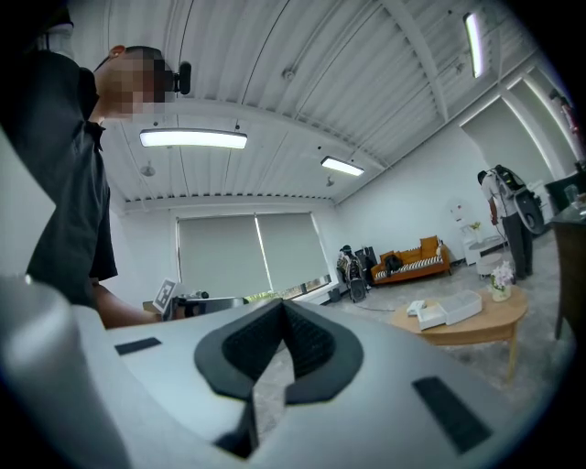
Q: Is point (343, 285) further away from the camera than point (224, 178)?
[A] Yes
[B] No
A: A
Q: Has point (176, 206) got more than 5 ft of space between it and the camera?
[A] No
[B] Yes
A: B
Q: Is the camera more than 21 ft away from point (394, 233)?
[A] No
[B] Yes
A: A
Q: From the camera, how far is point (233, 160)?
[A] 6.5 ft
[B] 12.1 ft
A: A
